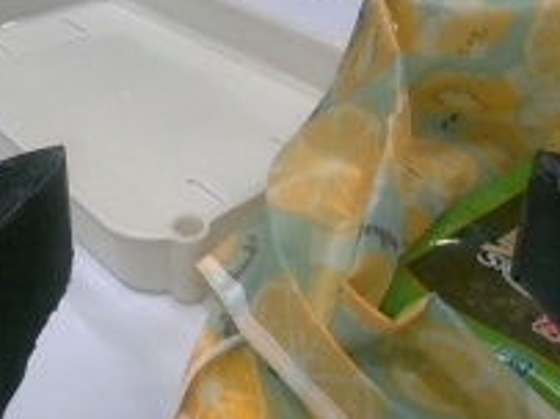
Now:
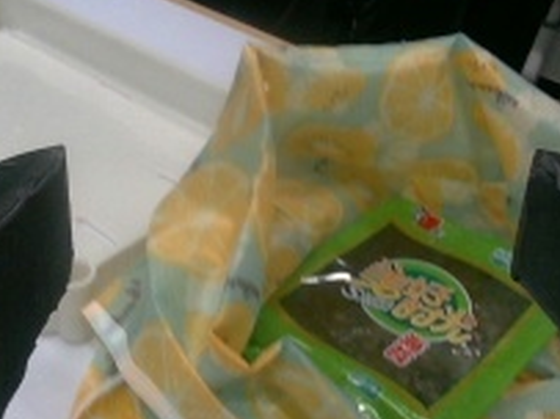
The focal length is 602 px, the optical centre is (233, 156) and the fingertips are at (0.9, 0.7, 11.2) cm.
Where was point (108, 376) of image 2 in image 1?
[223, 337]
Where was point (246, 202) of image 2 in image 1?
[379, 145]
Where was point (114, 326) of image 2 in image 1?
[231, 282]
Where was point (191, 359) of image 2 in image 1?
[319, 316]
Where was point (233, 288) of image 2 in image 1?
[369, 235]
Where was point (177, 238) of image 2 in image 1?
[299, 188]
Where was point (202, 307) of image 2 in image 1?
[329, 261]
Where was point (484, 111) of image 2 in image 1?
out of view
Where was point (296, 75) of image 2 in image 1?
[427, 15]
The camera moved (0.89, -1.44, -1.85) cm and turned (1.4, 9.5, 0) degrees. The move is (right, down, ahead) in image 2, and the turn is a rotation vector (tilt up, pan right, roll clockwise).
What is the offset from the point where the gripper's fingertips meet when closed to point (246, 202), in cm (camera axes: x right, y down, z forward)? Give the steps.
Same point in image 1: (379, 145)
Lens distortion: small
Without the rotation = (379, 145) rotated by (-1.4, -9.5, 0) degrees = (276, 160)
Disparity in y = 160 - 202 = -42 px
Pixels from centre = 160 - 156 = 4 px
Depth = (focal length * move down - pixels from centre * move ahead) / disparity = (602 * (-1.44) - 4 * (-1.85)) / (-42) = (-866.88 - (-7.4)) / (-42) = -859.48 / (-42) = 20.5 cm
Right of the camera = (x - centre x) * depth / focal length = (246 - 233) * 20.5 / 602 = 0.4 cm
Down from the camera = (y - centre y) * depth / focal length = (202 - 156) * 20.5 / 602 = 1.6 cm
Offset = (right, down, depth) - fingertips = (0.4, 1.6, 20.5) - (0.9, 0.7, 11.2) = (-0.5, 0.9, 9.3) cm
Between the fingers? no
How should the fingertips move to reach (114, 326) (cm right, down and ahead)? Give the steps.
Same point in image 1: (231, 282)
Lens distortion: small
Without the rotation = (231, 282) rotated by (-1.4, -9.5, 0) degrees = (130, 299)
Disparity in y = 299 - 326 = -27 px
Pixels from centre = 299 - 156 = 143 px
Depth = (focal length * move down - pixels from centre * move ahead) / disparity = (602 * (-1.44) - 143 * (-1.85)) / (-27) = (-866.88 - (-264.55)) / (-27) = -602.33 / (-27) = 22.3 cm
Right of the camera = (x - centre x) * depth / focal length = (114 - 233) * 22.3 / 602 = -4.4 cm
Down from the camera = (y - centre y) * depth / focal length = (326 - 156) * 22.3 / 602 = 6.3 cm
Offset = (right, down, depth) - fingertips = (-4.4, 6.3, 22.3) - (0.9, 0.7, 11.2) = (-5.3, 5.6, 11.1) cm
Between the fingers? no
